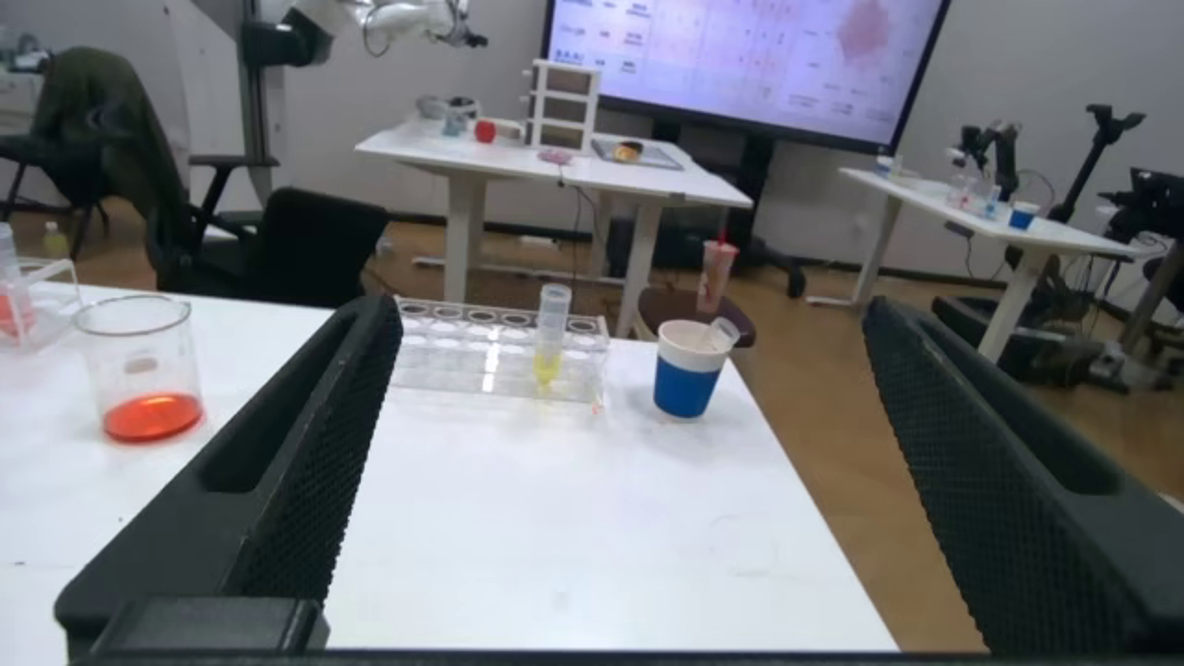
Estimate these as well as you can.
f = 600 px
How far away from the viewer does the blue cup seen at 696,345 sit, in cm? Roughly is fine. -> 66 cm
What's the blue cup seen at 696,345's width, in cm? Roughly is fine. -> 7 cm
